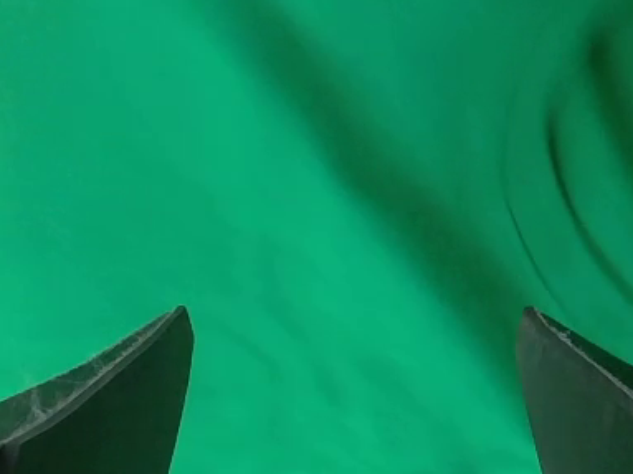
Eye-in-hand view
Question: Along the approach direction, how far must the gripper still advance to reach the green t-shirt at <333, 172> (cm)? Digits only.
Answer: 8

